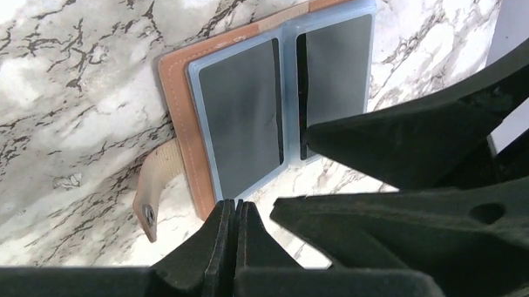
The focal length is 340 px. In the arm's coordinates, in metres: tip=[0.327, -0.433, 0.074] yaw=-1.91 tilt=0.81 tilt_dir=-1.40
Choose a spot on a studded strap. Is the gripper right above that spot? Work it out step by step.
Studded strap: pixel (150, 201)
Where the gripper would land: (175, 166)
Offset right in the picture: about -0.026 m
Offset up in the picture: about 0.001 m
Picture right, in the arm's axes = (cos(yaw), sin(yaw)) = (cos(-1.91), sin(-1.91)) = (-0.333, -0.943)
Picture up, in the arm's axes = (-sin(yaw), cos(yaw)) = (0.943, -0.333)
Move = offset right * picture right + offset up * picture up = -0.026 * (-0.333, -0.943) + 0.001 * (0.943, -0.333) = (0.010, 0.024) m
Target = tip + move = (0.327, -0.433) + (0.010, 0.024) = (0.337, -0.409) m
Distance to move = sqrt(0.010^2 + 0.024^2) = 0.026 m
Lined up (within 0.02 m)? 0.026 >= 0.02, so no
